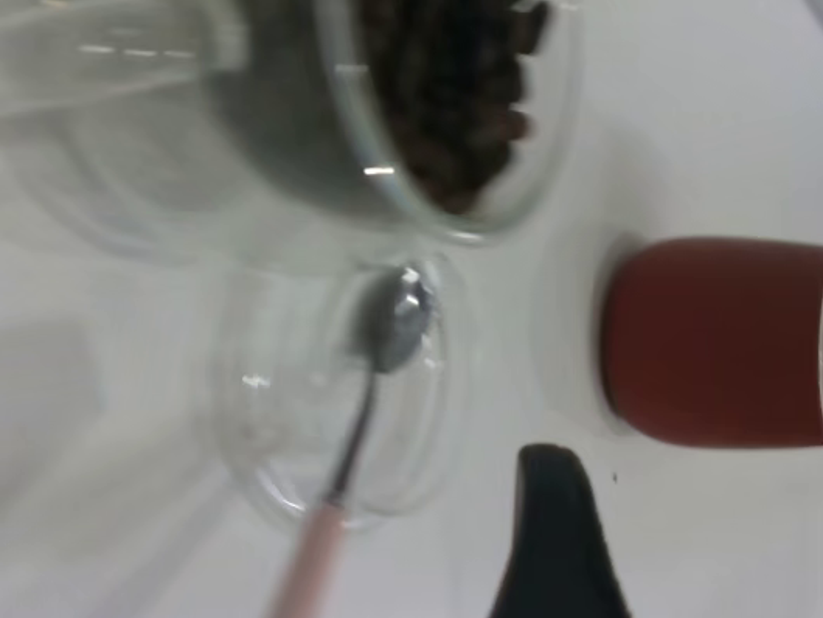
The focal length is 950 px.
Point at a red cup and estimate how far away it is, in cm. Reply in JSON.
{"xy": [730, 336], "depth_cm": 37.0}
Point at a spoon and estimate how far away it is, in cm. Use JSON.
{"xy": [396, 315], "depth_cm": 29.0}
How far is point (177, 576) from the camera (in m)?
0.226
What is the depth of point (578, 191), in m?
0.398
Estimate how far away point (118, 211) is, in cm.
20.9
